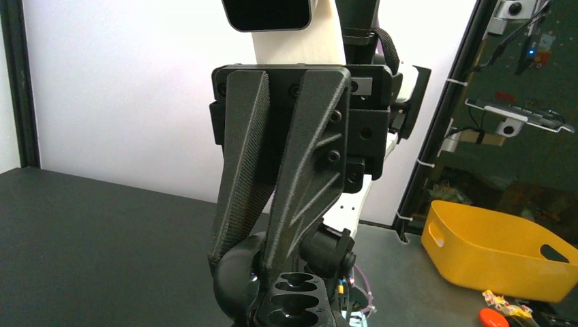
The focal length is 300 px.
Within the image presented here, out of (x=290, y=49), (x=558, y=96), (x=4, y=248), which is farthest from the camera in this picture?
(x=558, y=96)

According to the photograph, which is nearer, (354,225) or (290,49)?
(290,49)

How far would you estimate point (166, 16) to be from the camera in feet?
2.184

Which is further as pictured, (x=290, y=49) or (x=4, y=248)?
(x=4, y=248)

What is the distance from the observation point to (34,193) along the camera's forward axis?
65.4 centimetres

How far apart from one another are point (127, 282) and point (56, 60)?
577 mm

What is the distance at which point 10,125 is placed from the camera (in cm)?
72.1

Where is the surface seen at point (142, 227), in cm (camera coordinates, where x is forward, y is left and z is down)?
(62.4, 31.6, 13.0)

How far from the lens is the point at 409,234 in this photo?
0.825 metres

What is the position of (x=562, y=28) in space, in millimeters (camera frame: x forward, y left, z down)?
(2233, -2060, -1046)

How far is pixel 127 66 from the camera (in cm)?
70.6

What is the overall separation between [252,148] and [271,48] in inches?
2.27

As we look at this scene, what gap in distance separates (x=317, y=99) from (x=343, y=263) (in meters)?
0.384

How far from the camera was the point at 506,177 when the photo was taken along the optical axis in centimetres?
277.1

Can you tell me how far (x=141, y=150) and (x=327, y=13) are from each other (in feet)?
2.496

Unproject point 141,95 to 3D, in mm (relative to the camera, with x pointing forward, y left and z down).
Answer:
(730, 371, -176)

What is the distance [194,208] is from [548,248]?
885mm

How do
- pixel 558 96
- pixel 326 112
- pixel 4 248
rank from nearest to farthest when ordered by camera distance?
pixel 326 112 → pixel 4 248 → pixel 558 96

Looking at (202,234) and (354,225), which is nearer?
(354,225)

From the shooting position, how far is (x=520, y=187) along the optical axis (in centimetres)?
279.0

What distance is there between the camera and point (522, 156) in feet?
8.806

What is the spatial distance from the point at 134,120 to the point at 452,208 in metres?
0.857

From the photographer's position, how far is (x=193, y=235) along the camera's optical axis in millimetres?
633
